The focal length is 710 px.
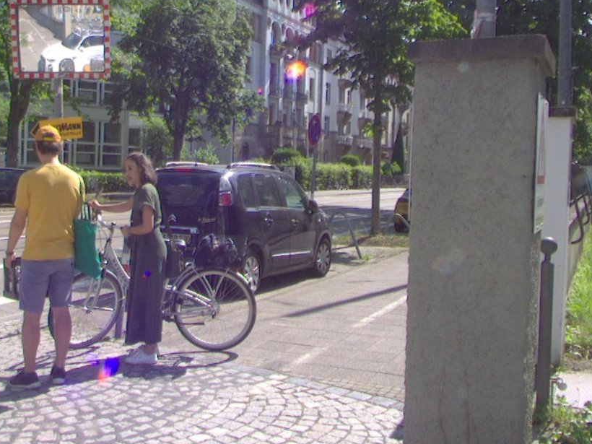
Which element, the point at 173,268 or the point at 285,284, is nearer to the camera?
the point at 173,268

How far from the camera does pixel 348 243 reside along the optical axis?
53.2 ft

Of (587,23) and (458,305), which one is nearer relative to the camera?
(458,305)

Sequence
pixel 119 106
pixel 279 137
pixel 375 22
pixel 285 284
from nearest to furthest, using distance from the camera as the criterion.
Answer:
pixel 285 284 → pixel 375 22 → pixel 119 106 → pixel 279 137

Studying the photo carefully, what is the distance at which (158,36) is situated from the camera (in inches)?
1383

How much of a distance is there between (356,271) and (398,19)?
663cm

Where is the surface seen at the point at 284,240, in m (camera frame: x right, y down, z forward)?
(-0.19, 0.23, 9.75)

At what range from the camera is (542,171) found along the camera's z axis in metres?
2.79

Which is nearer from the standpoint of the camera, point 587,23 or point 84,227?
point 84,227

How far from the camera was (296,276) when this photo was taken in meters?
11.2

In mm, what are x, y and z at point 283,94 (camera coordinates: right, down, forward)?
(-1272, -11378, 65649)

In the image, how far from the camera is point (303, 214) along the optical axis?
10.5 m

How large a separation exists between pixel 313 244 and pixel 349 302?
2.39m

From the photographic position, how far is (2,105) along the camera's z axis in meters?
36.8

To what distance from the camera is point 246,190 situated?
8977 mm

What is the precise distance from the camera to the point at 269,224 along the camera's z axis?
30.6ft

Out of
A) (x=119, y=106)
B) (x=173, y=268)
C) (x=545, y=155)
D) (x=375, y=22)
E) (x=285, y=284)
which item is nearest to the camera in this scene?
(x=545, y=155)

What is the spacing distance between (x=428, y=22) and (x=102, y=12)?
10.6m

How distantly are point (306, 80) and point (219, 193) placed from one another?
63.1 metres

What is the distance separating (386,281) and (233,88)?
29.8m

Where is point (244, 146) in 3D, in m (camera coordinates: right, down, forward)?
(-4.51, -6.18, 60.23)

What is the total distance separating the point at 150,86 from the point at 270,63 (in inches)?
944

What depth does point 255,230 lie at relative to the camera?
895cm
